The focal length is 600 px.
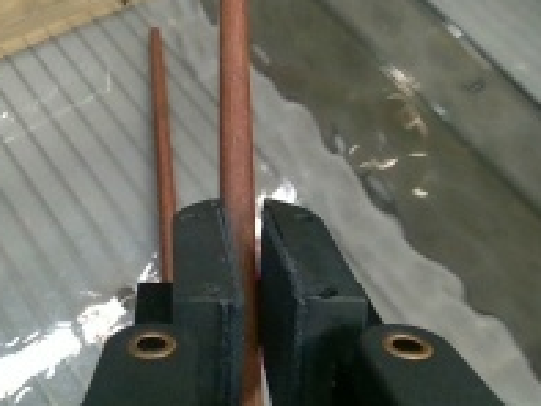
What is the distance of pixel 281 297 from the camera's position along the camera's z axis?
0.09m

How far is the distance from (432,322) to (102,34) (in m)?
0.17

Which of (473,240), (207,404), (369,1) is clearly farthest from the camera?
(369,1)

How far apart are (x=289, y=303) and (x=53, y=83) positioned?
6.95 inches

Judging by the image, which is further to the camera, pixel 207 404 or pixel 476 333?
pixel 476 333

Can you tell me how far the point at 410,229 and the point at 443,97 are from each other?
40 millimetres

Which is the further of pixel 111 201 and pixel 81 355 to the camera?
pixel 111 201

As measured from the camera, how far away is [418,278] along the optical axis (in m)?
0.19

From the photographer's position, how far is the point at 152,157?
0.715ft

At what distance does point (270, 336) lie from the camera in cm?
9.1

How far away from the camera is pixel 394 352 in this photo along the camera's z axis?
73mm

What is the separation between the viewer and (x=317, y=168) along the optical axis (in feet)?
0.68

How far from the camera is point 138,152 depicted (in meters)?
0.22

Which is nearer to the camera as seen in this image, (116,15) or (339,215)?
(339,215)

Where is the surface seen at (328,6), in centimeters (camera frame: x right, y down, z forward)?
(1.5, -5.4, 16.9)

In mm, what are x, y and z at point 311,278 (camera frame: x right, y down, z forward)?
(5, 10, 83)

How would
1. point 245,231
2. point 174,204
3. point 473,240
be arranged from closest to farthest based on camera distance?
point 245,231
point 473,240
point 174,204

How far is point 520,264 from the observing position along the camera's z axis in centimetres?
16.1

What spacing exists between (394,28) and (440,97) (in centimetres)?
2.5

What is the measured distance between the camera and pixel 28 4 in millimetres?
230

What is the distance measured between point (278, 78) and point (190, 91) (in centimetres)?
4.9

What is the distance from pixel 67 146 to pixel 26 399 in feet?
0.30

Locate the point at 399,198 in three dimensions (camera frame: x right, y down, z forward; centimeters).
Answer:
(3.7, -0.1, 18.3)
